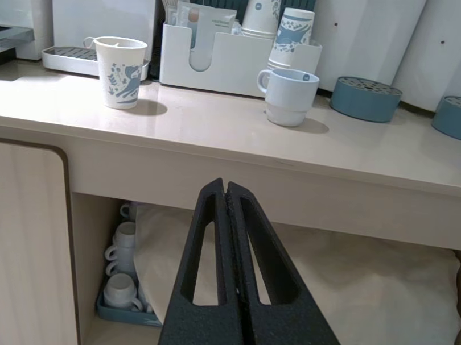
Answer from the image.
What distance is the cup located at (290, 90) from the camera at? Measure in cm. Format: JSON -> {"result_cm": 54.8}
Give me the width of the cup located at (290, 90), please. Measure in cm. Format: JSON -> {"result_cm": 7.5}
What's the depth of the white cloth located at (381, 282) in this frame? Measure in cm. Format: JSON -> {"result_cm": 74.0}
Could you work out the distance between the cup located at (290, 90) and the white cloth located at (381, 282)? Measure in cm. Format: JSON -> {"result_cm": 44.2}
